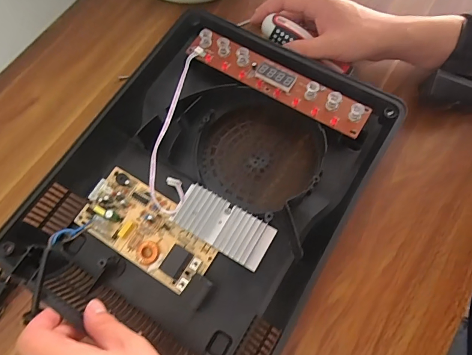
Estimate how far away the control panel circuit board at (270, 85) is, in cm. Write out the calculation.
Edge pixels: (194, 39), (364, 124)
Actual span ~ 20.2 cm
Span in the image = sqrt((364 - 194)**2 + (124 - 39)**2) = 190 px
Focal length ~ 350 px
Depth = focal length * actual span / span in the image = 350 * 20.2 / 190 = 37.2 cm
